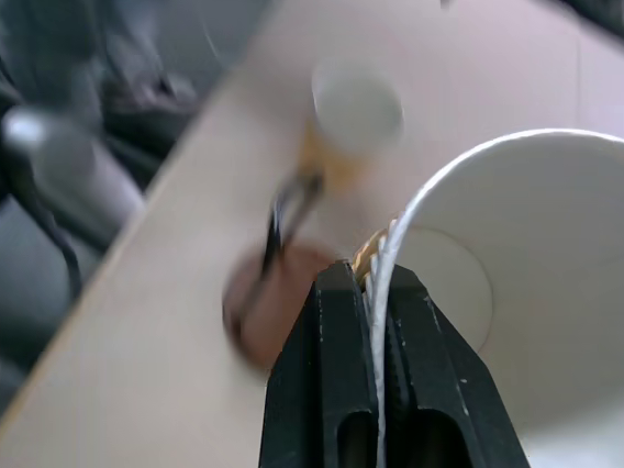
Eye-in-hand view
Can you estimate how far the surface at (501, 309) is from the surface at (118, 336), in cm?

I get 24.3cm.

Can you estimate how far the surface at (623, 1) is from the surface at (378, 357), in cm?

I get 128.8cm.

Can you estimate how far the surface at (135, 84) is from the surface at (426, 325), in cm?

I get 111.1cm.

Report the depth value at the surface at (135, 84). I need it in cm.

I'd estimate 101.9cm.

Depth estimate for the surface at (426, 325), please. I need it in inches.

2.7in from the camera.

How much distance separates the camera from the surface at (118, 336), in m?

Approximately 0.287m.

